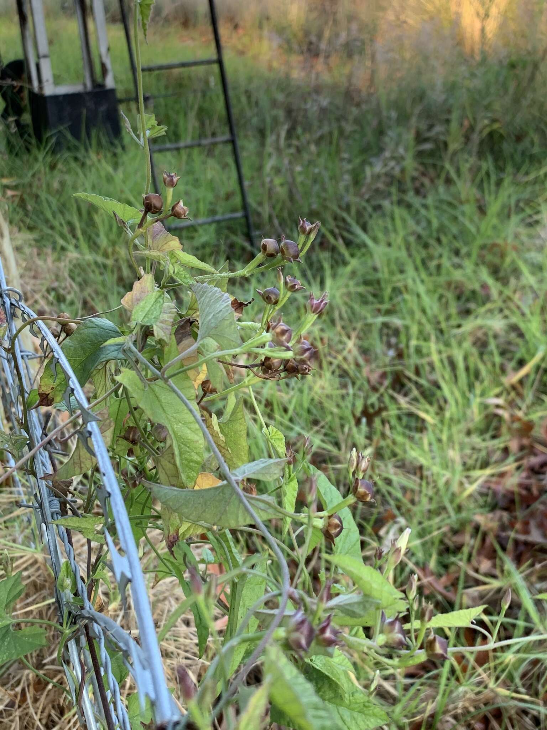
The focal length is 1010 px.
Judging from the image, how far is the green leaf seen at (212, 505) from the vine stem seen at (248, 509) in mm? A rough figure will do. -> About 22 millimetres, straight-line.
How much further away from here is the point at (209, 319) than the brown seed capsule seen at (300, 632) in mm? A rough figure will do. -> 79 millimetres, approximately.
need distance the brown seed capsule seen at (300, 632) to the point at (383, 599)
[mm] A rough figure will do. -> Straight line: 47 millimetres.
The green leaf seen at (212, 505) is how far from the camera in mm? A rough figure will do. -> Its depth is about 410 millimetres.
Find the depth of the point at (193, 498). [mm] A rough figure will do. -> Roughly 415 millimetres from the viewpoint.
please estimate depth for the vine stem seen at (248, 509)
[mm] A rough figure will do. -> Estimated at 394 millimetres.
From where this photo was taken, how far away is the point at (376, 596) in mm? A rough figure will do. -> Around 385 millimetres.
